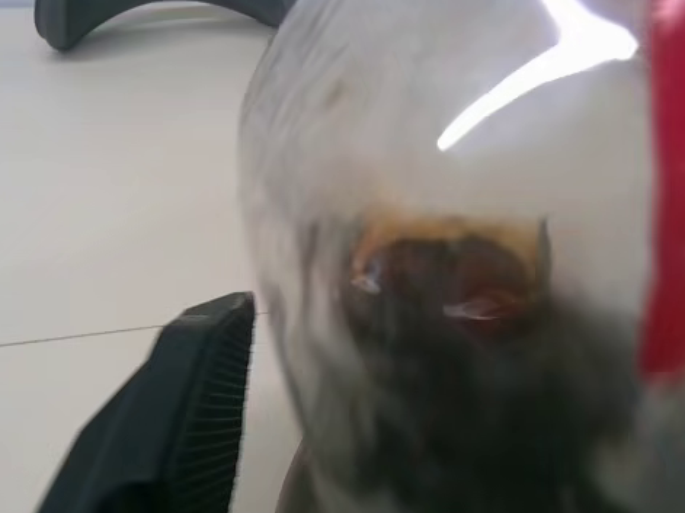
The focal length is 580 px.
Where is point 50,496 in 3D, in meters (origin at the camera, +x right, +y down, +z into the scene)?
(-0.030, 0.025, 0.059)

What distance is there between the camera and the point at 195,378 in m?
0.069

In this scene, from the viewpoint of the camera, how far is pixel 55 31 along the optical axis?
35.1 centimetres

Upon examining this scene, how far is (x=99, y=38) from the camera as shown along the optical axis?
402 millimetres

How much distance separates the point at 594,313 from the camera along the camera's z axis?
0.436 feet

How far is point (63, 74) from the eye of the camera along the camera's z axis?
35.1 cm

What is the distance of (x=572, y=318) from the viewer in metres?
0.125

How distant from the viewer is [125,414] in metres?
0.065

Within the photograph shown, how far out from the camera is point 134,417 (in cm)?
6.4

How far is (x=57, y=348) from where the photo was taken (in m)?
0.175
